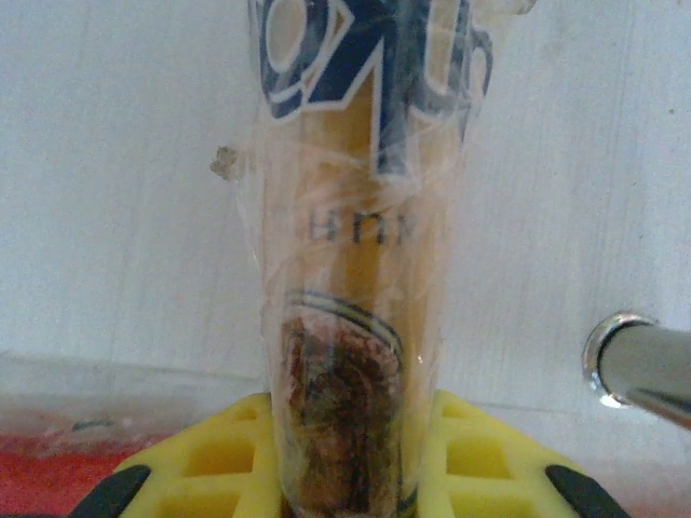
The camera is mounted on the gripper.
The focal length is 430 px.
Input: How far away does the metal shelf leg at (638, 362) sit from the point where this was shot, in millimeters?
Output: 122 mm
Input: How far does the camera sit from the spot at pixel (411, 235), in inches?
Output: 2.2 in
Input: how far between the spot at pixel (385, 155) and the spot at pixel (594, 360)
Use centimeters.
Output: 12.1 cm
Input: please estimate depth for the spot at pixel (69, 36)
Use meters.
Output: 0.119 m
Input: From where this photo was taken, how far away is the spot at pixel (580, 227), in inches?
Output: 5.3 in
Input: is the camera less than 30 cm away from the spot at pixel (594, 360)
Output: yes
